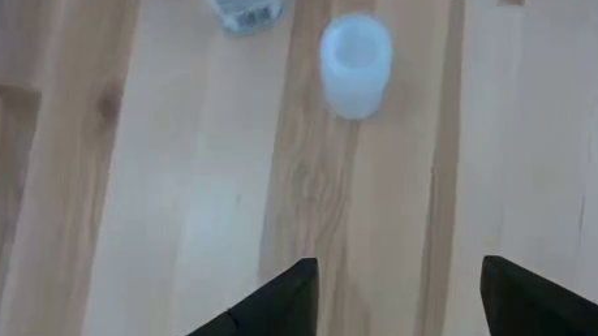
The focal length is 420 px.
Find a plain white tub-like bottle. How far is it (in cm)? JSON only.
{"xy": [355, 44], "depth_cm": 18.3}
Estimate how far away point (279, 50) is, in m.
0.242
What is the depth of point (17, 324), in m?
0.224
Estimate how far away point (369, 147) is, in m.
0.241
